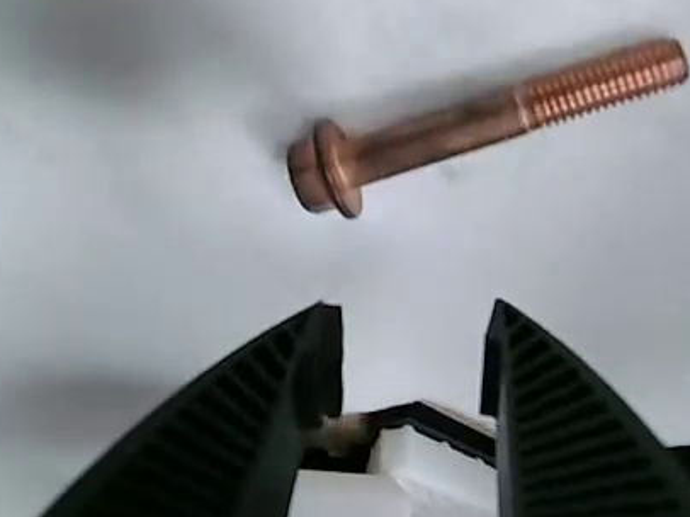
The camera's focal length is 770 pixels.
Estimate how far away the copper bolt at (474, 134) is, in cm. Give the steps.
Actual size ~ 8.3 cm
Endpoints: (290, 181), (686, 81)
Apparent size = sqrt((686 - 290)**2 + (181 - 81)**2) = 408 px
Distance from the camera = focal length * actual size / apparent size = 770 * 8.3 / 408 = 15.7 cm
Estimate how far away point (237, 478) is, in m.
0.09
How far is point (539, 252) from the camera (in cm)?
19.0
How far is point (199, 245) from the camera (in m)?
0.19
